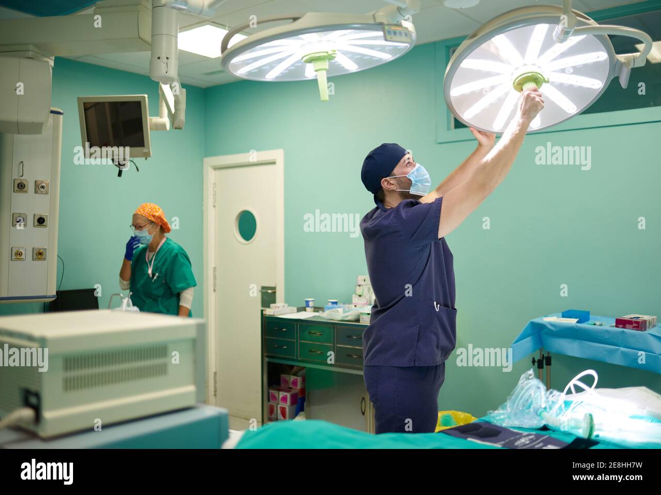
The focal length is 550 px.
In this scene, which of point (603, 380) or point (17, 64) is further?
point (603, 380)

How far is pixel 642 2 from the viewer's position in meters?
3.04

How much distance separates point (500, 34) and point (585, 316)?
6.67 feet

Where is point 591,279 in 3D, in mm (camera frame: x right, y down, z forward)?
(1495, 184, 3177)

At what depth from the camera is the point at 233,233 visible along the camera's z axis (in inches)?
187

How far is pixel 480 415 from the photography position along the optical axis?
356 centimetres

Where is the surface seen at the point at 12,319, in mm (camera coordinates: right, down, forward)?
(-519, 118, 907)

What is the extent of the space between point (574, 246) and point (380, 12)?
241 cm

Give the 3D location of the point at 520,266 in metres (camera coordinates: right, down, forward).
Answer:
(1.17, 0.12, 3.40)

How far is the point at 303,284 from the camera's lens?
4.32 metres

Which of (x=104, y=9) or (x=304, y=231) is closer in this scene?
(x=104, y=9)

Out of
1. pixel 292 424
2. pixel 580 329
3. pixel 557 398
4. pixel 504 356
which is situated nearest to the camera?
pixel 292 424

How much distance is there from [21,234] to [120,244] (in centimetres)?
151

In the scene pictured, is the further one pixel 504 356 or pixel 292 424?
pixel 504 356

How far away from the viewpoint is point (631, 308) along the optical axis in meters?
3.04

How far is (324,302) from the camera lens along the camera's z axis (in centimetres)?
423

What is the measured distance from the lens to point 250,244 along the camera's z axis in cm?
465

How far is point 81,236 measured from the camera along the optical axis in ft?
13.2

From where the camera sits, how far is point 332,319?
144 inches

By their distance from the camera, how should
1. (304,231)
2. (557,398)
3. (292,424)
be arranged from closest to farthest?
(292,424) < (557,398) < (304,231)

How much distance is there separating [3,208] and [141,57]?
1704 mm

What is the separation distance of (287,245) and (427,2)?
2.12 meters

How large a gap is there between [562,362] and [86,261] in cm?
328
